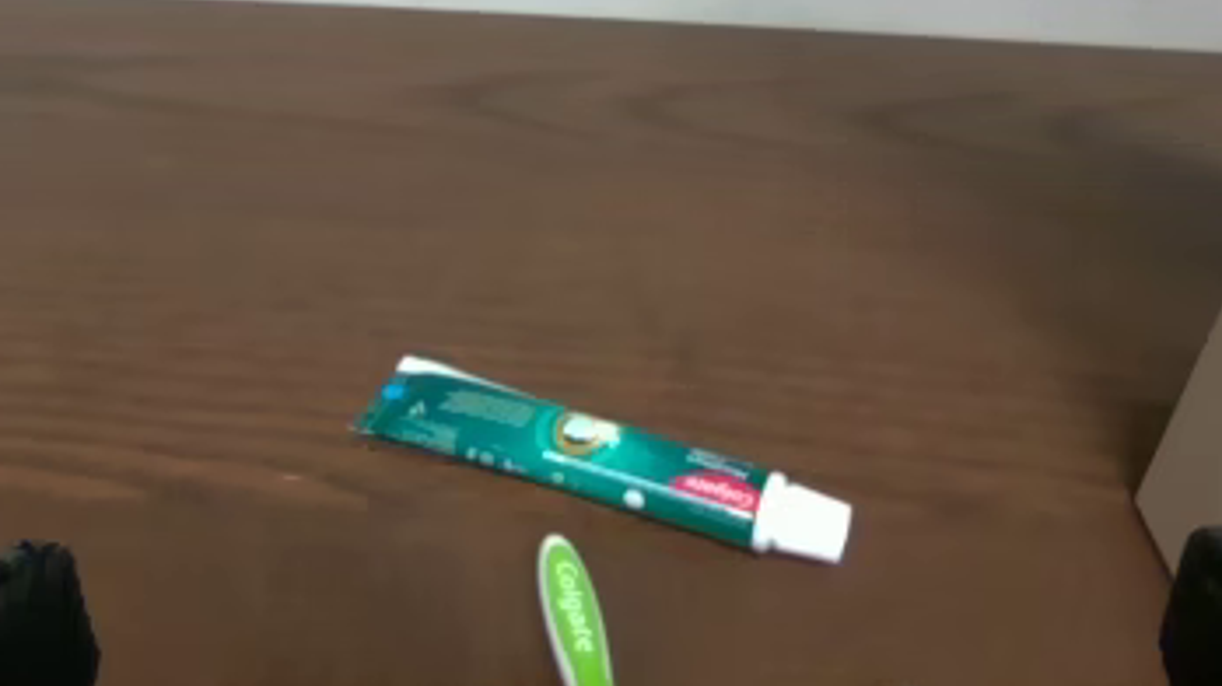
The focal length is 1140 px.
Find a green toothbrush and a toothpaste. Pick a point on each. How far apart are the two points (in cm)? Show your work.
Green toothbrush: at (565, 579), depth ~ 28.0 cm
Toothpaste: at (446, 414), depth ~ 33.4 cm
Difference across the image ~ 4.7 cm
Depth difference = 33.4 - 28.0 = 5.4 cm
Distance = sqrt(difference across the image**2 + depth difference**2) = sqrt(4.7**2 + 5.4**2) = 7.2 cm
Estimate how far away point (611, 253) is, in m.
0.43
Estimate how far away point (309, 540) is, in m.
0.31
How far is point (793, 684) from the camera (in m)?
0.28
